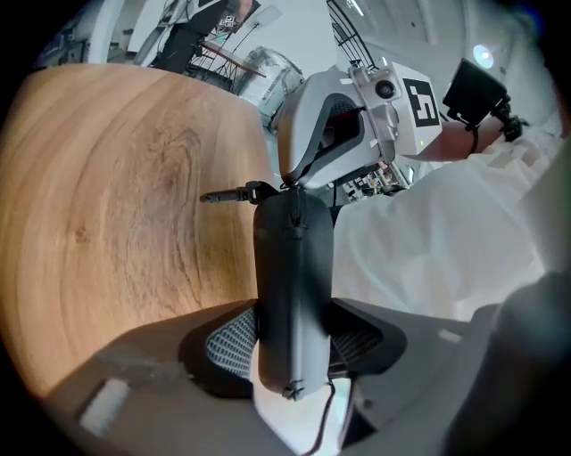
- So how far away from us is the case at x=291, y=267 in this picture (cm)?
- About 7.2 cm
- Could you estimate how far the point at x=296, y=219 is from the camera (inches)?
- About 3.0 in
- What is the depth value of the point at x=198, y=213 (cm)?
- About 13.6 cm
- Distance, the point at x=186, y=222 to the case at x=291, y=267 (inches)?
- About 4.9 in
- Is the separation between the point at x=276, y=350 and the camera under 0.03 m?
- No
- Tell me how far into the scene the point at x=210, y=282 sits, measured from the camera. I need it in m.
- About 0.118 m
